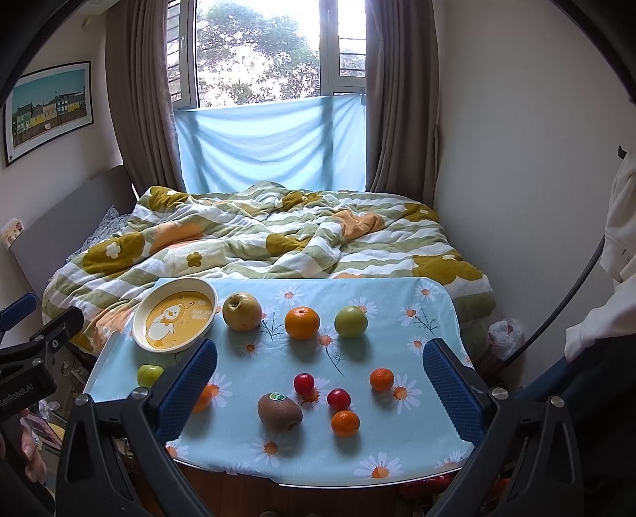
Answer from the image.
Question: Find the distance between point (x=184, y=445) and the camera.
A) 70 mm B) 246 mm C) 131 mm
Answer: B) 246 mm

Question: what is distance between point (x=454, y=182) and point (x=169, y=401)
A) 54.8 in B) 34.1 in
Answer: A) 54.8 in

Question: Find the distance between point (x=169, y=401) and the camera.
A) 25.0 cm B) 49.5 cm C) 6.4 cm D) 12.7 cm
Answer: C) 6.4 cm

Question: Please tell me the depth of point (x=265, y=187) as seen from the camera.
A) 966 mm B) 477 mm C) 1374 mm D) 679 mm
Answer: C) 1374 mm

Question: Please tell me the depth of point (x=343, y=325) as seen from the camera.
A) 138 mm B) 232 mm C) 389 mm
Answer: C) 389 mm

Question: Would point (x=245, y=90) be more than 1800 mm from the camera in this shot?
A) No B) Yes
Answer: A) No

